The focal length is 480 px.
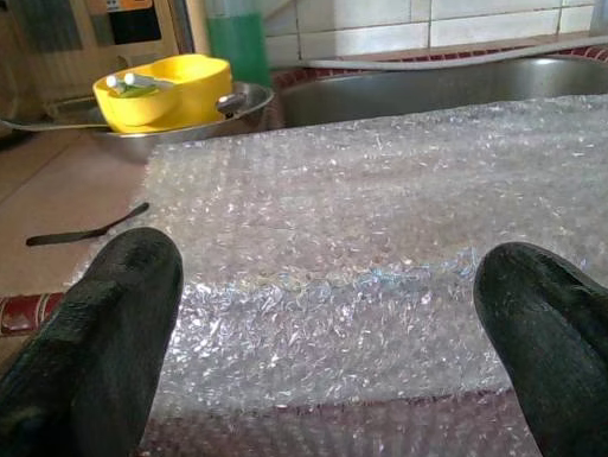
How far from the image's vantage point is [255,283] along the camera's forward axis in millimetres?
202

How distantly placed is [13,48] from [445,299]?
46.5 centimetres

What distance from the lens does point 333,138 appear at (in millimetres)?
322

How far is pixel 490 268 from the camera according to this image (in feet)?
0.330

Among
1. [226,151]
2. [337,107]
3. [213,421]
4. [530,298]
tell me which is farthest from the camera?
[337,107]

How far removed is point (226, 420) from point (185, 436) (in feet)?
0.095

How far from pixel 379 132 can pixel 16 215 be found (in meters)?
0.250

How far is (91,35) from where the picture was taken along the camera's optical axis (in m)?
0.514

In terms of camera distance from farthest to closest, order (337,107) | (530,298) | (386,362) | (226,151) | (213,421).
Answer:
(337,107) → (226,151) → (213,421) → (386,362) → (530,298)

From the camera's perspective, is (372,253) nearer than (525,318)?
No

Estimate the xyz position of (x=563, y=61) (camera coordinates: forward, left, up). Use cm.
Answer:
(62.5, -34.1, 22.0)

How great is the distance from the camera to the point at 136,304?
0.078m

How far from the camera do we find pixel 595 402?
6.6cm

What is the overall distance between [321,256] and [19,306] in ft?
0.482

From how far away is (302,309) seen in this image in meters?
0.200

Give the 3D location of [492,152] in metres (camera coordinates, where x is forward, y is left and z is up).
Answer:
(0.275, -0.109, 0.044)

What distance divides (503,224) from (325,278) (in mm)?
83

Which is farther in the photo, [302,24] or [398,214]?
[302,24]

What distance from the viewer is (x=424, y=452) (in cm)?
24.8

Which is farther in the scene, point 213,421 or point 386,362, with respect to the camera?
point 213,421

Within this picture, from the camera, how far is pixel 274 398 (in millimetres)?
210

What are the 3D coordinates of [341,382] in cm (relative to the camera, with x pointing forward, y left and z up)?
(20.4, -1.6, -6.7)
